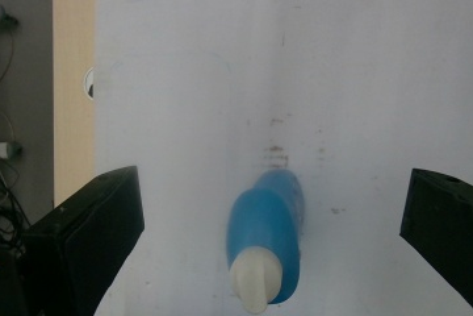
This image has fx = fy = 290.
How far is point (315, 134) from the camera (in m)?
0.340
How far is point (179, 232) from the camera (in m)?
0.391
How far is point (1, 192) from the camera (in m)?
1.303
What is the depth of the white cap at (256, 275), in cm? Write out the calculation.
Actual size: about 3.3 cm
Edges: (237, 296), (276, 256)
Size in pixels = sqrt((276 - 237)^2 + (296 - 256)^2) = 56 px
Distance = focal length * actual size / size in pixels = 290 * 3.3 / 56 = 17.1 cm
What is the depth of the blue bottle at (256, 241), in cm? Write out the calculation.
Actual size: about 4.8 cm
Edges: (227, 241), (297, 241)
Size in pixels = 297 - 227 = 70 px
Distance = focal length * actual size / size in pixels = 290 * 4.8 / 70 = 19.9 cm
